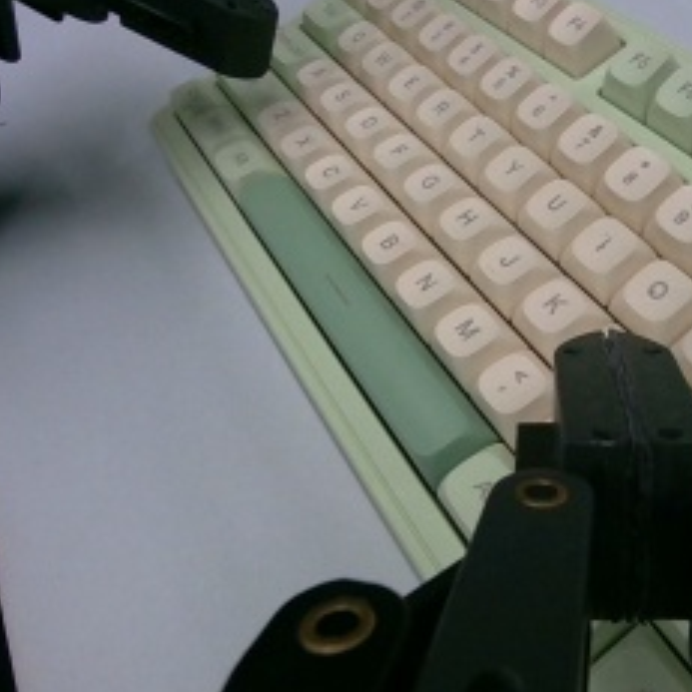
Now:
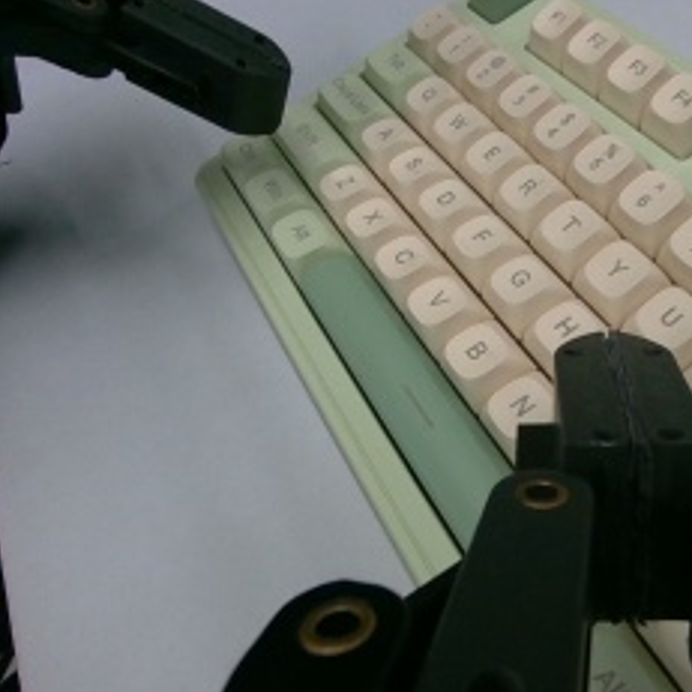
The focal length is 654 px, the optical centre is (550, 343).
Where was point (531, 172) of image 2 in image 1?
[445, 95]
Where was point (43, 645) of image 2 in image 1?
[17, 526]
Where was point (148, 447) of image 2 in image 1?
[109, 361]
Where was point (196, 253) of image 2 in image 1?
[153, 195]
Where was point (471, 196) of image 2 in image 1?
[392, 119]
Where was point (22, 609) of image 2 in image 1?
out of view
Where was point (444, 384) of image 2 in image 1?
[363, 274]
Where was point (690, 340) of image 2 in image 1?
[572, 220]
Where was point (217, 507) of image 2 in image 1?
[171, 405]
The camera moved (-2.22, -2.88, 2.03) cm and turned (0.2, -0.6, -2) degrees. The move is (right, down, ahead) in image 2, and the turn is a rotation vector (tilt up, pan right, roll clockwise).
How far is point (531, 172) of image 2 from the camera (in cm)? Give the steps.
In image 1: (445, 95)
Lens distortion: small
With the camera's turn undone = (445, 95) rotated by (-0.2, 0.6, 2) degrees = (461, 95)
Parallax in y = 95 - 172 = -77 px
Pixels from centre = 95 - 343 = -248 px
Depth = (focal length · move down - pixels from centre · move ahead) / parallax = (654 · (-2.88) - (-248) · 2.03) / (-77) = (-1883.52 - (-503.44)) / (-77) = -1380.08 / (-77) = 17.9 cm
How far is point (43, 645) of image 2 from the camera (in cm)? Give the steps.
In image 1: (17, 526)
Lens distortion: small
With the camera's turn undone = (17, 526) rotated by (-0.2, 0.6, 2) degrees = (22, 508)
Parallax in y = 508 - 645 = -137 px
Pixels from centre = 508 - 343 = 165 px
Depth = (focal length · move down - pixels from centre · move ahead) / parallax = (654 · (-2.88) - 165 · 2.03) / (-137) = (-1883.52 - 334.95) / (-137) = -2218.47 / (-137) = 16.2 cm
